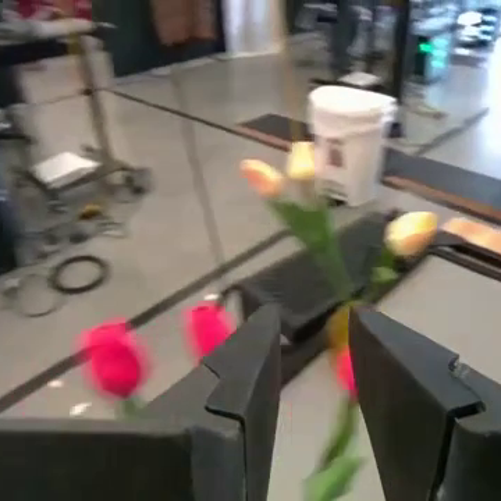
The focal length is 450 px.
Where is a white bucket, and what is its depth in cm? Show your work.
Position in the image: (352, 139)
Opposite edges: (314, 137), (383, 153)
Size in pixels = sqrt((383 - 314)^2 + (153 - 137)^2) = 71 px
Real size: about 39.9 cm
Depth = focal length * real size / size in pixels = 450 * 39.9 / 71 = 252.9 cm
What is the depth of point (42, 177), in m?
2.761
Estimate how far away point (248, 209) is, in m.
2.732
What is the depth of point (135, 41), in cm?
475.9
